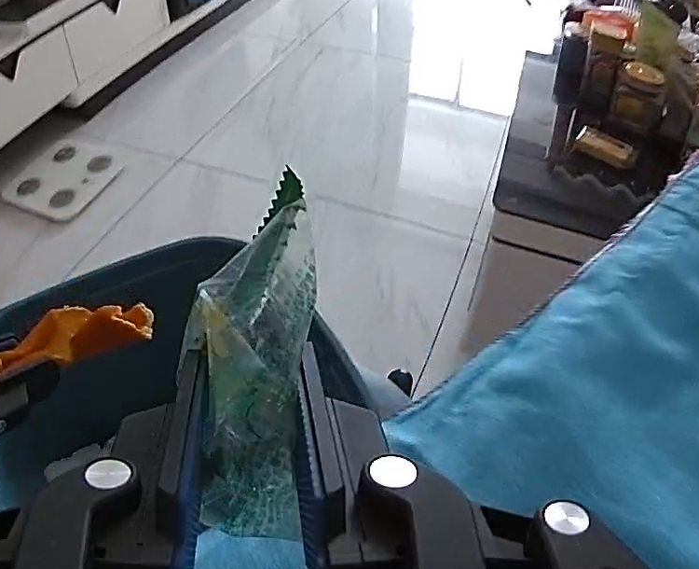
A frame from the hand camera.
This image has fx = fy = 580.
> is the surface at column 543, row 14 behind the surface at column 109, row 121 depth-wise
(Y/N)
Y.
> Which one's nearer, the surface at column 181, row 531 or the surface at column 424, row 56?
The surface at column 181, row 531.
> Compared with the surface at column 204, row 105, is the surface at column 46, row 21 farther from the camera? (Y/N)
N.
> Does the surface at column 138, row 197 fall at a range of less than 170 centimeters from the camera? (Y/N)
Y.
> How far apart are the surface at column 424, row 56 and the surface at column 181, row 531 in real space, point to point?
209 centimeters.
